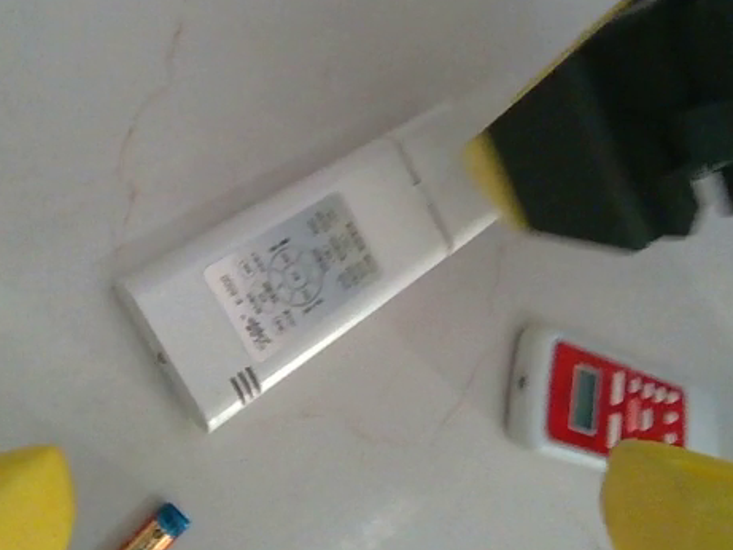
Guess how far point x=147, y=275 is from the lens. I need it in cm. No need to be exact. around 19 centimeters
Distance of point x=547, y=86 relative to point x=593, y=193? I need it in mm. around 33 millimeters
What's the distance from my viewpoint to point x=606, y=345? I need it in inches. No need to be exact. around 12 inches
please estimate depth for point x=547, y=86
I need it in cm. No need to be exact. around 17 centimeters
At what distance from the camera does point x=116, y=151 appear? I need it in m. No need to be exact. around 0.20 meters
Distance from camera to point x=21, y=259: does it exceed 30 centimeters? no
